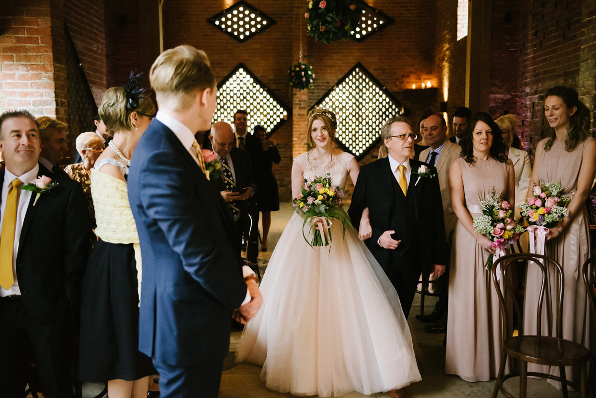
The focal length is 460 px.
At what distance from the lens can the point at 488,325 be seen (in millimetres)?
2873

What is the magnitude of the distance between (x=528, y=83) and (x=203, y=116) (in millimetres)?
5755

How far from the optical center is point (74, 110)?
15.4 feet

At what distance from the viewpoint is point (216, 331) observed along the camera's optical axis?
1.52m

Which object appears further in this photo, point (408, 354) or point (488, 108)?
point (488, 108)

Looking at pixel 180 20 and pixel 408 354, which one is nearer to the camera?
pixel 408 354

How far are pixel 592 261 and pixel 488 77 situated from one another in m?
4.31

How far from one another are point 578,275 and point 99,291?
2.74 metres

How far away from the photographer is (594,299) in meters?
2.63

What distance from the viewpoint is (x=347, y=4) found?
3809mm

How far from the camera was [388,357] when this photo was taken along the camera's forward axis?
262 centimetres

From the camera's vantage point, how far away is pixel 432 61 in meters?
10.4

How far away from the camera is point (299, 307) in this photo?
109 inches

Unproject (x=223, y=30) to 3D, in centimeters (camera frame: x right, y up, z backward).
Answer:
(-166, 378, -1021)

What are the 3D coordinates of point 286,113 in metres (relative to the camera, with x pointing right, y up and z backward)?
(-0.26, 1.97, -10.47)

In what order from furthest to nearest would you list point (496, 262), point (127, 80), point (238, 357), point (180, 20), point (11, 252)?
point (180, 20) > point (127, 80) > point (238, 357) > point (496, 262) > point (11, 252)

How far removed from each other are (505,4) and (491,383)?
5.13 metres

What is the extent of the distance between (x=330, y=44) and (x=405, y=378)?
28.6 feet

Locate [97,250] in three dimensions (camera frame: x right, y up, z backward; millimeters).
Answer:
(-909, -234, -2066)

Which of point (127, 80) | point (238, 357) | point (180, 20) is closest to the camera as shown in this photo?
point (238, 357)

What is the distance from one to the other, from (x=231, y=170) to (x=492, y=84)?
4.16 meters

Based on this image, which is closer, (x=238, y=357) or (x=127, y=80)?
(x=238, y=357)

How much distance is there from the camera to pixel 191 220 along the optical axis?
1.38 metres
